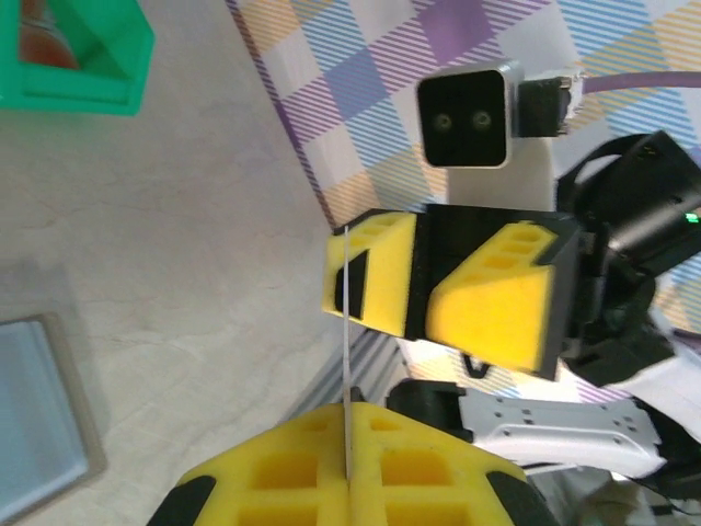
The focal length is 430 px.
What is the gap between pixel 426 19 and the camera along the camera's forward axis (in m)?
0.66

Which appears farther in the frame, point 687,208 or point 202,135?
point 202,135

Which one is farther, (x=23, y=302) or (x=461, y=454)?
(x=23, y=302)

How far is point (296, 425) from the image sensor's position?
7.9cm

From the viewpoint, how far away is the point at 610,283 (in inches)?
9.87

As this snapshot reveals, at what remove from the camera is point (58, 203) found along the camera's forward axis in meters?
0.30

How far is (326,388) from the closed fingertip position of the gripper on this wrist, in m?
0.45

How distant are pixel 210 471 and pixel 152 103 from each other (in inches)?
17.78

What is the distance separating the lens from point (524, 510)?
5.4 centimetres

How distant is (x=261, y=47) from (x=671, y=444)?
2.626ft

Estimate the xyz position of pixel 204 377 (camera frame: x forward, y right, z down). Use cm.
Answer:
(36.2, -11.8, 9.5)

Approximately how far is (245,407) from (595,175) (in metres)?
0.33

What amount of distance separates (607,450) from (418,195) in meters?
0.45

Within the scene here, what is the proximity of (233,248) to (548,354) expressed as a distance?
0.38 m

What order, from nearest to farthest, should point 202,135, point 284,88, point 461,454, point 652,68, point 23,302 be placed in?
point 461,454 < point 23,302 < point 202,135 < point 652,68 < point 284,88

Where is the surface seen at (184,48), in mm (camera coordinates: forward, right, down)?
(520, -195, -263)

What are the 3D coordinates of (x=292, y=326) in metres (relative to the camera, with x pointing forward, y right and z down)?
(0.509, -0.060, 0.073)

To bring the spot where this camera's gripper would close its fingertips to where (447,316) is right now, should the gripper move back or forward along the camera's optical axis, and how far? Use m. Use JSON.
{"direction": "forward", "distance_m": 0.035}

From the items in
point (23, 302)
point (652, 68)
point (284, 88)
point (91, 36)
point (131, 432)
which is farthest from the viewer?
point (284, 88)

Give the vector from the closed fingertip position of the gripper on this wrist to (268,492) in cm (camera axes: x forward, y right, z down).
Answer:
(-3.4, -1.1, -0.4)

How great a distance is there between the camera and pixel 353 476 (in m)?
0.06

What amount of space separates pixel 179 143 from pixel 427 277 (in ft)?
1.14

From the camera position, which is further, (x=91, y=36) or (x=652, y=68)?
(x=652, y=68)

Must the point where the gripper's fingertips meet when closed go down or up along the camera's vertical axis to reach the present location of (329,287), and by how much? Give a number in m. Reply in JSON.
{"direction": "up", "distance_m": 0.027}

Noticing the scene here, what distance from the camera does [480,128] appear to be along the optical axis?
0.597 feet

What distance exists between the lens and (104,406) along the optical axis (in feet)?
0.92

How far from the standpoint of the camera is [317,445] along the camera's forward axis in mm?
72
